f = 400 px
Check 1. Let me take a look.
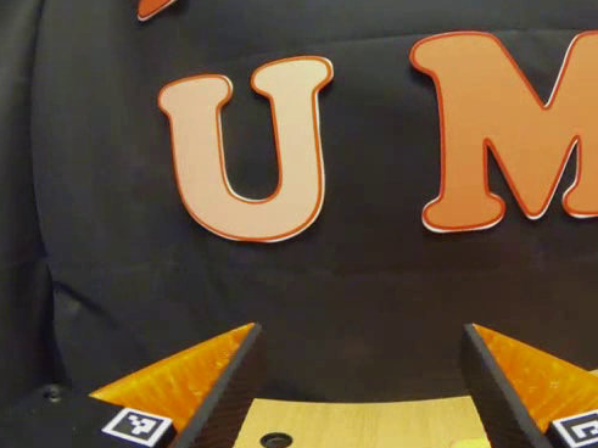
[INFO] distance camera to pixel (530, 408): 8.3 centimeters.
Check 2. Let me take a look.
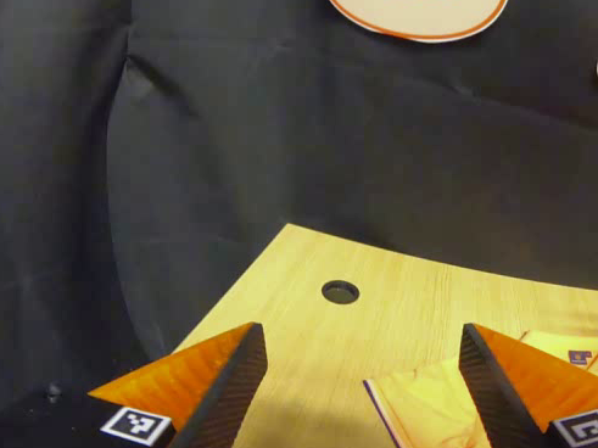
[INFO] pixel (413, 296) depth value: 56.7 centimeters.
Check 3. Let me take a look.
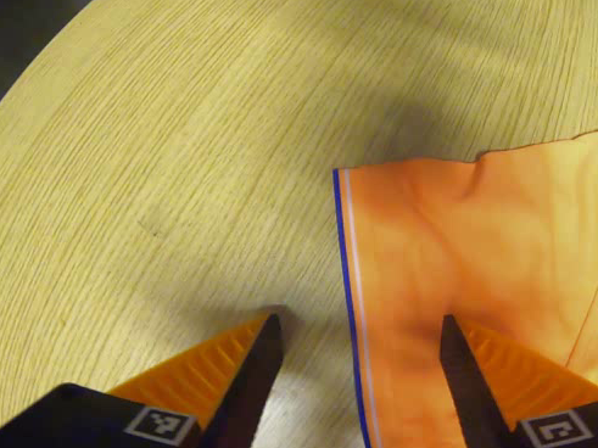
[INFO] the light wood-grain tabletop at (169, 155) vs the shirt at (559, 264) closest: The shirt.
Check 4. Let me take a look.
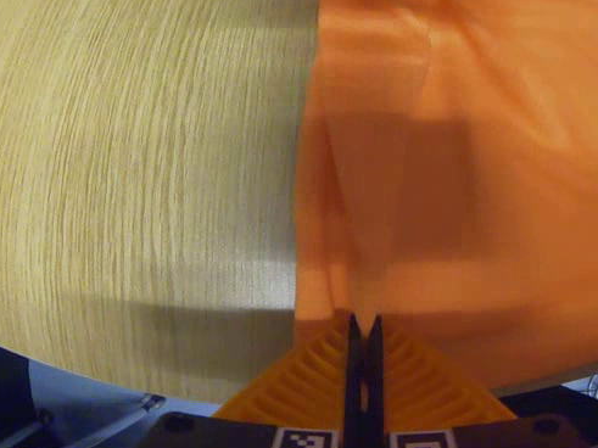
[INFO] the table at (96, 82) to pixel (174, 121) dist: 5.3 centimeters.
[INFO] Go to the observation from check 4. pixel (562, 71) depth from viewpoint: 14.5 centimeters.
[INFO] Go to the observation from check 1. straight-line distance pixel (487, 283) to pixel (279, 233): 34.7 centimeters.
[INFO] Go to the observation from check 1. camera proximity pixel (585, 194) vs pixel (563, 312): Pixel (585, 194).
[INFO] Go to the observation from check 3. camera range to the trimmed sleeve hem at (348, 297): 15.8 centimeters.
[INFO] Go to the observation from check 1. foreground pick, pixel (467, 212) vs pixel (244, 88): Pixel (467, 212).
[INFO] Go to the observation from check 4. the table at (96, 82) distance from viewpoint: 16.2 centimeters.
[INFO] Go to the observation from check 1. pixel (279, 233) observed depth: 64.2 centimeters.
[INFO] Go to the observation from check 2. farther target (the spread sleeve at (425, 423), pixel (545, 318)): Pixel (545, 318).
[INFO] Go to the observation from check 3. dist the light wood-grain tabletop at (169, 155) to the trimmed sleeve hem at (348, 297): 11.1 centimeters.
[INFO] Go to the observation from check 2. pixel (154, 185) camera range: 64.8 centimeters.
